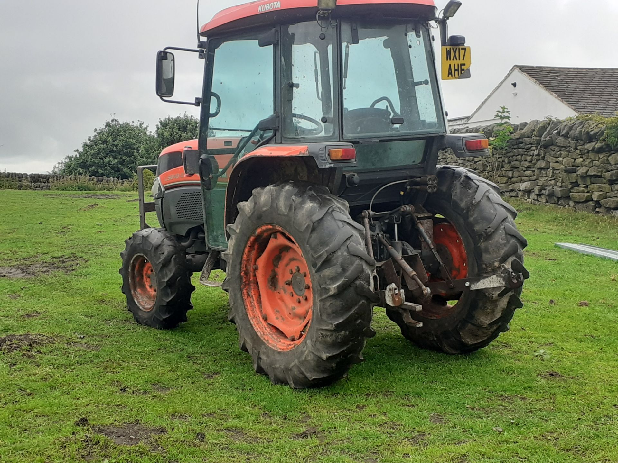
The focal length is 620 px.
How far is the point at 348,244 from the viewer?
12.7 ft

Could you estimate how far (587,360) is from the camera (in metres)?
4.65

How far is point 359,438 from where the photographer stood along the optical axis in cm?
346

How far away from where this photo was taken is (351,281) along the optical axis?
12.5ft

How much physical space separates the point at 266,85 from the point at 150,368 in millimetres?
2310

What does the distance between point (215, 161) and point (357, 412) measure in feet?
8.34

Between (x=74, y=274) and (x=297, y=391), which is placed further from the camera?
(x=74, y=274)

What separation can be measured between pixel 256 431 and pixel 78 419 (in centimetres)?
109

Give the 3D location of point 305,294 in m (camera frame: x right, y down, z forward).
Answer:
(-0.03, 0.44, 4.40)

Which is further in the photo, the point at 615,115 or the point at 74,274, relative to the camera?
the point at 615,115

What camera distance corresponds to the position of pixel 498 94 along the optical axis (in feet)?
92.3

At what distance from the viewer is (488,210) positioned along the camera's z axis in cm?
452

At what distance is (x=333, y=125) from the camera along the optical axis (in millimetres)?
4203

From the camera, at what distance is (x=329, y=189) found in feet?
14.2

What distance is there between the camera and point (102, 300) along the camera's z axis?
23.5 feet

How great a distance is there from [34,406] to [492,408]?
2.86m

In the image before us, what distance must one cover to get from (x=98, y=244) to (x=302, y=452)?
9051 millimetres

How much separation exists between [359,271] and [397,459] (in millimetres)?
1122

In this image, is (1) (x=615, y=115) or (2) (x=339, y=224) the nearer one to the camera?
(2) (x=339, y=224)

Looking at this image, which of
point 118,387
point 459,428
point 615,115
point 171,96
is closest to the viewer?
point 459,428

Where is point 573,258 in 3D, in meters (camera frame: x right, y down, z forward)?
(3.75, 0.39, 8.84)

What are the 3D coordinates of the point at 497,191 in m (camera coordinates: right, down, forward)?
(1.45, -0.31, 4.79)

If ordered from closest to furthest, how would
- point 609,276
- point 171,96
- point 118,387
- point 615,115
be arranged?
point 118,387, point 171,96, point 609,276, point 615,115
